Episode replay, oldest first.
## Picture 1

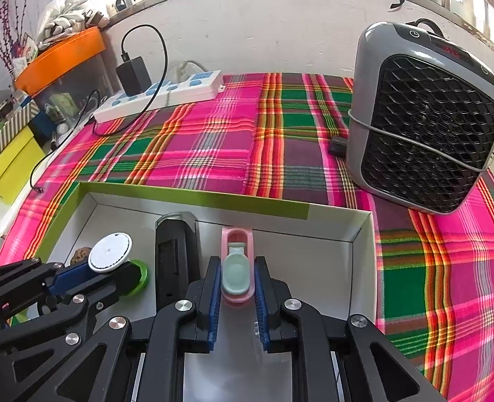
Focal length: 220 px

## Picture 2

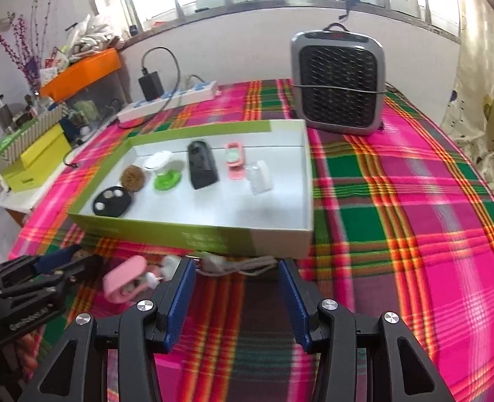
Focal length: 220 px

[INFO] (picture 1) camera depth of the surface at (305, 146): 8.0 inches
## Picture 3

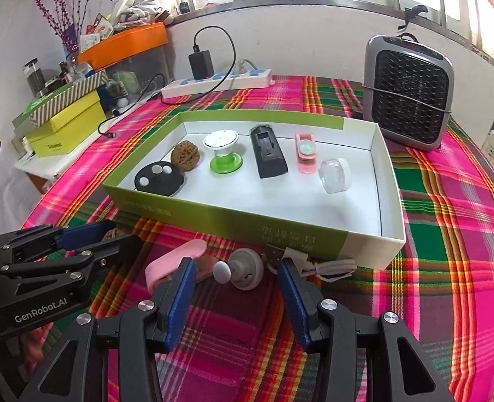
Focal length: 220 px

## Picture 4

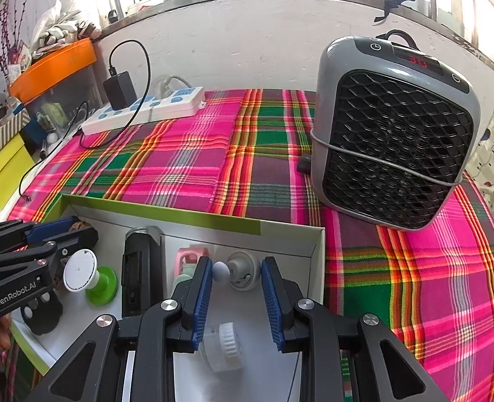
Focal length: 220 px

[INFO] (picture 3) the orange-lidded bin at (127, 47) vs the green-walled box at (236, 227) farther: the orange-lidded bin
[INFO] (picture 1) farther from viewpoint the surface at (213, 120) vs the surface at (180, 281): the surface at (213, 120)
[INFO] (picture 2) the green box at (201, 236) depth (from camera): 5.9 inches
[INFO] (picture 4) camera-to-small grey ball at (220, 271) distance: 4.3 inches
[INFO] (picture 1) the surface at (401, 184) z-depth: 5.0 inches
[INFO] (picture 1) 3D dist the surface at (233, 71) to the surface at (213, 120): 9.2 inches
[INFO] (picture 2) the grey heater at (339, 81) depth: 8.1 inches
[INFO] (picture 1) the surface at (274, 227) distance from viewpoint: 5.6 inches
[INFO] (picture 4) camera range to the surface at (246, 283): 4.8 inches
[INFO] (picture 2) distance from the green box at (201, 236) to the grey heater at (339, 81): 8.7 inches
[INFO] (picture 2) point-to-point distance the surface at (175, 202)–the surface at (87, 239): 4.6 inches
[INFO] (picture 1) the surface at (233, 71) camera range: 15.9 inches
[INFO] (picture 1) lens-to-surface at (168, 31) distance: 13.8 inches
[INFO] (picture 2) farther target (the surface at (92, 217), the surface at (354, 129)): the surface at (354, 129)
